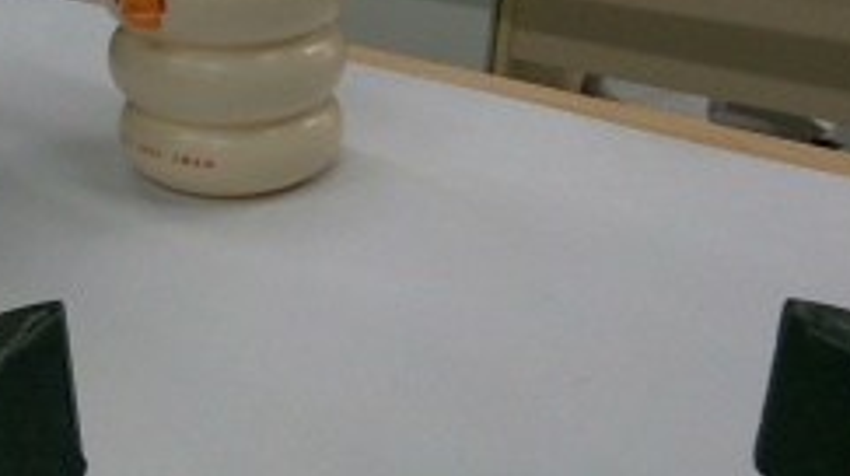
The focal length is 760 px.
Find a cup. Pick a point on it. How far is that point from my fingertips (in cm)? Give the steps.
Where the fingertips would meet: at (411, 326), depth ≈ 11.2 cm
Cup: at (225, 57), depth ≈ 29.7 cm
Forward = object depth − fingertip depth = 29.7 − 11.2 = 18.5 cm
Right of the fingertips ≈ -5.8 cm
Down from the fingertips ≈ -9.4 cm
Total distance = √(forward² + right² + down²) = √(18.5² + (-5.8)² + (-9.4)²) = 21.5 cm
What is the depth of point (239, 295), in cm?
27.0
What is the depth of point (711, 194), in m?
0.349
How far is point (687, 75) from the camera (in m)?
1.384
